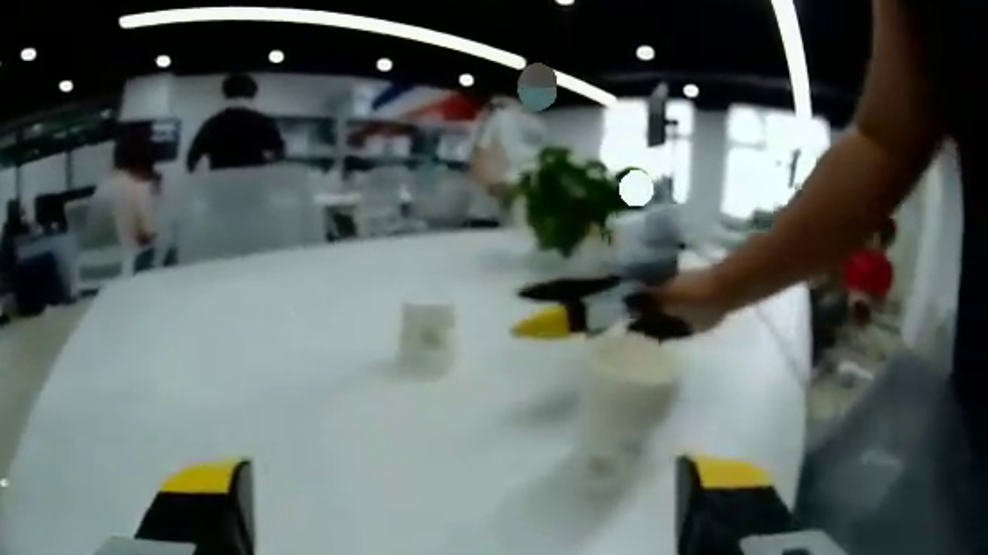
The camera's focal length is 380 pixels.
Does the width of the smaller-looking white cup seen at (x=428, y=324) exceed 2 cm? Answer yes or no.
Yes.

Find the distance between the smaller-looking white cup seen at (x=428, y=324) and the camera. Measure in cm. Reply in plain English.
The range from the camera to the smaller-looking white cup seen at (x=428, y=324) is 39.5 cm.

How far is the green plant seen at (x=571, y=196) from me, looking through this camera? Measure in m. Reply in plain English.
The green plant seen at (x=571, y=196) has a depth from the camera of 0.736 m.

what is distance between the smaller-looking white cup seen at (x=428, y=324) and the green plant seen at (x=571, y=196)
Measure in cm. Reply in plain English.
A straight line from the smaller-looking white cup seen at (x=428, y=324) to the green plant seen at (x=571, y=196) would be 49.6 cm long.

